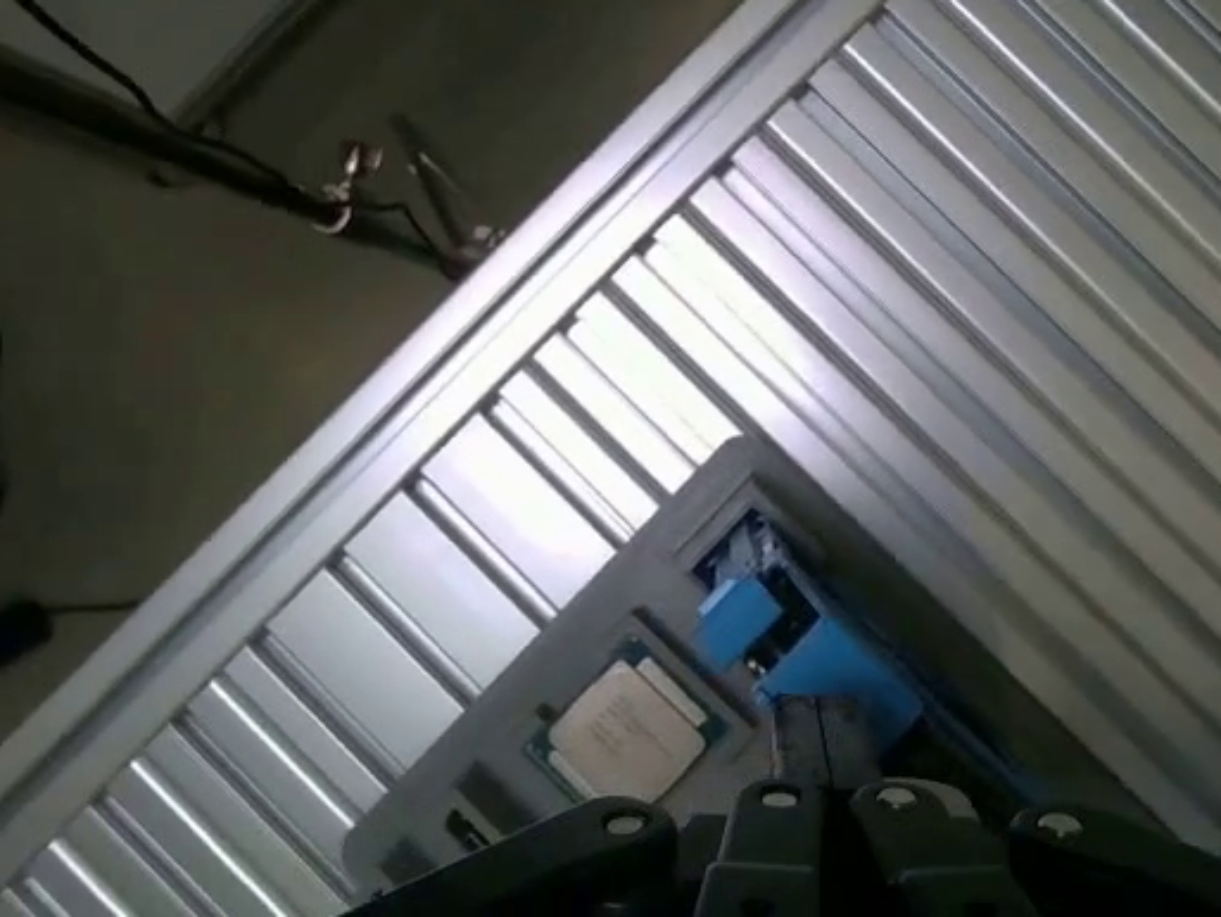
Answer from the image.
If the image were flipped so that left becomes right, which side of the chip at (616, 732) would the disk be on, left or right?

left

False or true: from the camera, it is false that the chip at (616, 732) is left of the disk?

false

If both were the same real size, which would look smaller in the photo: the chip at (616, 732) or the disk?

the chip

